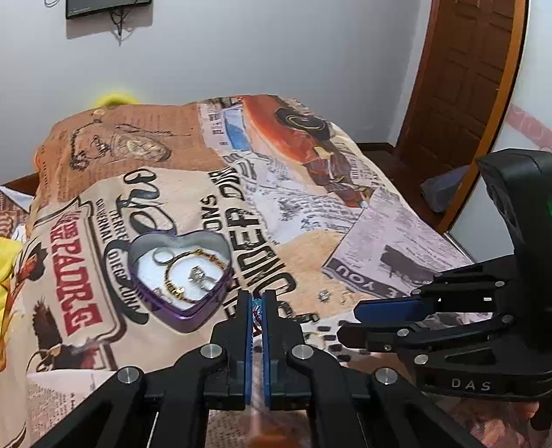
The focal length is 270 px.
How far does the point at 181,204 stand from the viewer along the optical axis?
0.317 meters

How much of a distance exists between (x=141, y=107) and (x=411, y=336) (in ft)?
2.451

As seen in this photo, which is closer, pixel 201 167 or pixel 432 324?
pixel 432 324

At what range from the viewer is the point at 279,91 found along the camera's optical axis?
145.1 cm

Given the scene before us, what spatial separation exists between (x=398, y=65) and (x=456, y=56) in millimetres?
502

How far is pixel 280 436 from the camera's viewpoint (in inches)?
4.70

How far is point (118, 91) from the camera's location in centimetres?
101.8

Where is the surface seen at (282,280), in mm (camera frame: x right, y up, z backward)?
(6, -51, -238)

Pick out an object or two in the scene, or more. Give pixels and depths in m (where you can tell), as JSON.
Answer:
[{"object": "gold chain", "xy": [175, 280]}, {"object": "ring", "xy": [161, 256]}, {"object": "small silver earring", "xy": [324, 296], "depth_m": 0.227}, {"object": "brown door", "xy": [463, 59]}, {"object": "purple heart-shaped tin", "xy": [188, 306], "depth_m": 0.206}]

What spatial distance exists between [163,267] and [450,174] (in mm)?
1785

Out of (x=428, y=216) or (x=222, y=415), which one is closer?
(x=222, y=415)

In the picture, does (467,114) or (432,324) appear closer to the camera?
(432,324)

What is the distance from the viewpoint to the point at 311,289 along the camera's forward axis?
231mm

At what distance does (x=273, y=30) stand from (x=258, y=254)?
138.7 cm

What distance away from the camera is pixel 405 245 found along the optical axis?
0.360m

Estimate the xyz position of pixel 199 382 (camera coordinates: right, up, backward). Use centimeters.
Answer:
(-2.1, -4.4, -6.3)

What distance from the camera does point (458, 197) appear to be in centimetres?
110.1

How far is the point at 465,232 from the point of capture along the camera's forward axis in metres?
1.115
